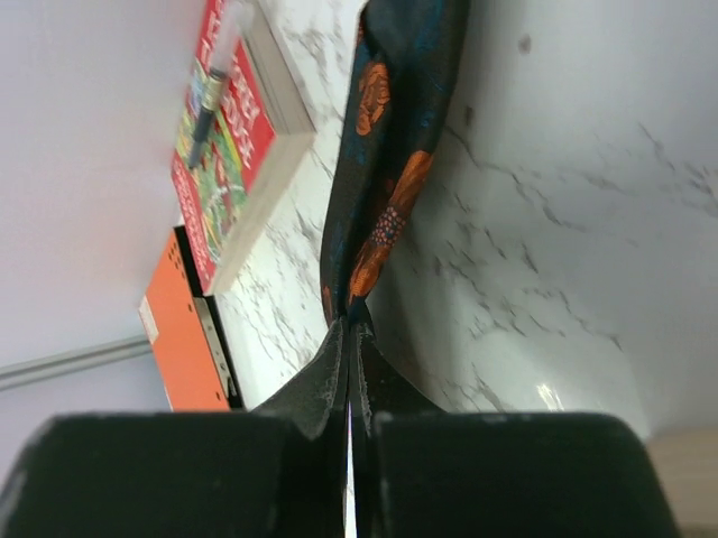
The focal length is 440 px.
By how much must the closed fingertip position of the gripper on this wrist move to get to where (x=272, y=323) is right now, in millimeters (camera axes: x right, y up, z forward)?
(-58, -17, 161)

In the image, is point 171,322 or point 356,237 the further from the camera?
point 171,322

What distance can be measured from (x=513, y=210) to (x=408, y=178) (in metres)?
0.035

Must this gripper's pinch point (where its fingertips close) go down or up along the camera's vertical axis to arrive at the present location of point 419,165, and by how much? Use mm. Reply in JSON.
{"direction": "up", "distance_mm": 54}

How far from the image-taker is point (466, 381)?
0.169 m

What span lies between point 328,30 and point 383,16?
2.50 inches

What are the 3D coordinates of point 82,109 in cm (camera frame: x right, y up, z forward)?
(-19.4, 11.4, 30.7)

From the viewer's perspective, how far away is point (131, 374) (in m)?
0.763

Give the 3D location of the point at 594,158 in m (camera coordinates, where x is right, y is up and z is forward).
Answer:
(0.064, 0.030, 0.118)

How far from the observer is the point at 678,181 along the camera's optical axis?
103 millimetres

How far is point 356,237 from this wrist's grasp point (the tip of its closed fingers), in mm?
34

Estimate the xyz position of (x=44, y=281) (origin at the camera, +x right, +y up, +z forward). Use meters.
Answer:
(-0.354, -0.013, 0.492)

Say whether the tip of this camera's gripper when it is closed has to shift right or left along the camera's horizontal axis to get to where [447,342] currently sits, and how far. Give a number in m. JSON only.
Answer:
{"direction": "right", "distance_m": 0.038}

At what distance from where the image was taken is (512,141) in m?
0.137

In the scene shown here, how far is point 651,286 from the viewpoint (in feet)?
0.365

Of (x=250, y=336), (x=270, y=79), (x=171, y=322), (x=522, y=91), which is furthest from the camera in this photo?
(x=171, y=322)

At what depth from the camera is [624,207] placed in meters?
0.114

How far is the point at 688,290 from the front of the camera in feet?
0.345

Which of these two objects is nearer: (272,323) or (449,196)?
(449,196)

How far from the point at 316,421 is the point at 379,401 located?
0.015m

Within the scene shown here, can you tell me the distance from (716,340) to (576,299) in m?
0.034

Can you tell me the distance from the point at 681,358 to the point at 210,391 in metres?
0.401

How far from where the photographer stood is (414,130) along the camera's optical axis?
0.463 feet

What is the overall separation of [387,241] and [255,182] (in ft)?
0.408

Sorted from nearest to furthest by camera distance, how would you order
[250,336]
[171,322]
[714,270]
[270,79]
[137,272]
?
[714,270] < [270,79] < [250,336] < [171,322] < [137,272]

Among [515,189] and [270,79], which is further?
[270,79]

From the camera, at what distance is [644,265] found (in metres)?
0.112
